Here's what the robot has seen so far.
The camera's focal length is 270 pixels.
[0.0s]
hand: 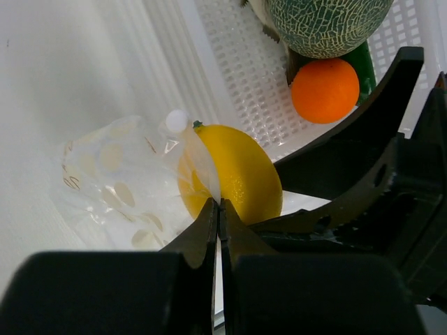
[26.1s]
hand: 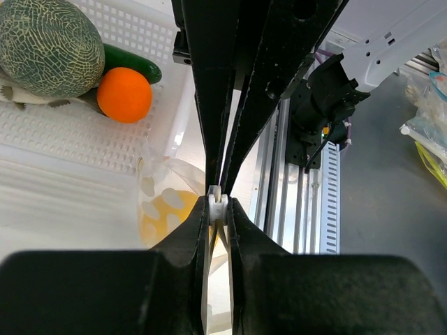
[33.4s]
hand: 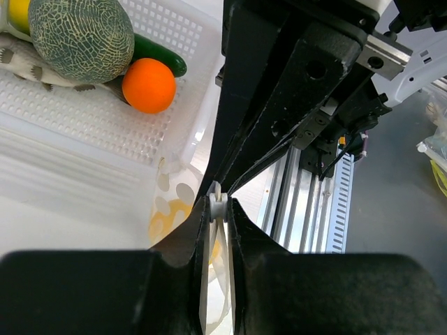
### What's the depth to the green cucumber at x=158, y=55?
approx. 15.9 inches

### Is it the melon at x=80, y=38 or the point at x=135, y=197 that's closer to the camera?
the melon at x=80, y=38

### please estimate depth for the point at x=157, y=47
approx. 15.9 inches

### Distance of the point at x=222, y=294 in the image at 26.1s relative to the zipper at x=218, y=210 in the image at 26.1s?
approx. 11.8 inches

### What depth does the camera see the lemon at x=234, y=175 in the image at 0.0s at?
approx. 6.2 inches

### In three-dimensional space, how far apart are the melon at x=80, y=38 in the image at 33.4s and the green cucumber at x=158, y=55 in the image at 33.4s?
approx. 4.9 inches

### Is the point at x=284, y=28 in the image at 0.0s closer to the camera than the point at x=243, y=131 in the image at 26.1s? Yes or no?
no

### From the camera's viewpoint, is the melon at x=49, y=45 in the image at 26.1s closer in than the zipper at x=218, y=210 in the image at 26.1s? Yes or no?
no

